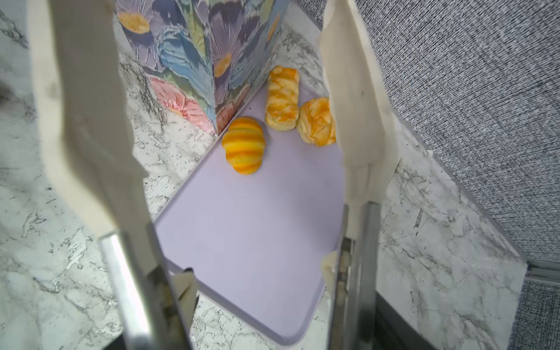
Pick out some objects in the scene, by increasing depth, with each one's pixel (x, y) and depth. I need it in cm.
- floral box: [200, 59]; 19.4 cm
- yellow striped bread: [243, 143]; 29.6 cm
- purple tray: [256, 245]; 30.7 cm
- rectangular toy bread: [282, 109]; 33.2 cm

